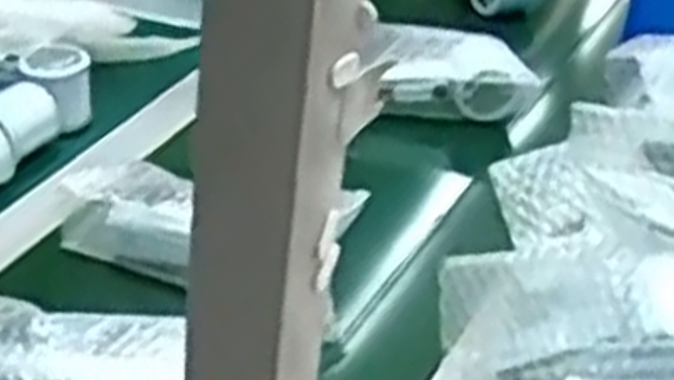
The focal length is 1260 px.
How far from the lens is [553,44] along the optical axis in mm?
2302

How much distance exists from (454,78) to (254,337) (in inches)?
27.67

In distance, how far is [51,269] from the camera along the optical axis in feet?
3.029

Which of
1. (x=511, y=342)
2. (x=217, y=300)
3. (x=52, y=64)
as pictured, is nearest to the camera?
(x=217, y=300)

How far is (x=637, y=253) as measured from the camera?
757 millimetres

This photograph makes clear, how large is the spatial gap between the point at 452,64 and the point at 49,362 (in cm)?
52.1

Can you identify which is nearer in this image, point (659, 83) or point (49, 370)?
point (49, 370)

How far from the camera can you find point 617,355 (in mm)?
746

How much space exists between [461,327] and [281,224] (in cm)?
45.2

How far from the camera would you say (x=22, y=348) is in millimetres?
736

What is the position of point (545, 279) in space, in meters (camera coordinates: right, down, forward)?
(0.132, 0.057, 0.806)

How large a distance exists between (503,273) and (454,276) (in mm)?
35

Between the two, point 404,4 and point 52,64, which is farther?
point 404,4

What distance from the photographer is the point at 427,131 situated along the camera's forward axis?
3.817ft

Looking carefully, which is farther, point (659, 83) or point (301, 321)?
point (659, 83)

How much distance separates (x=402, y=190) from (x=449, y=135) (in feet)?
0.312

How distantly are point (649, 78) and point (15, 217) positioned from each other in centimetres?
46.9

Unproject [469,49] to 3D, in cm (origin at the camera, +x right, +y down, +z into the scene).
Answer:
(11.9, -12.6, 112.9)

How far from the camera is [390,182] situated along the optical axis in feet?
4.021

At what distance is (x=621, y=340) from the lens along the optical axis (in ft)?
2.444

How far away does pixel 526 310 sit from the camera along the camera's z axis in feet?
2.657

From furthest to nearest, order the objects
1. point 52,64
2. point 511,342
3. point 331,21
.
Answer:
point 52,64
point 511,342
point 331,21

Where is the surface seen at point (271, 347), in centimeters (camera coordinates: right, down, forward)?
(-2.2, 5.3, 43.0)
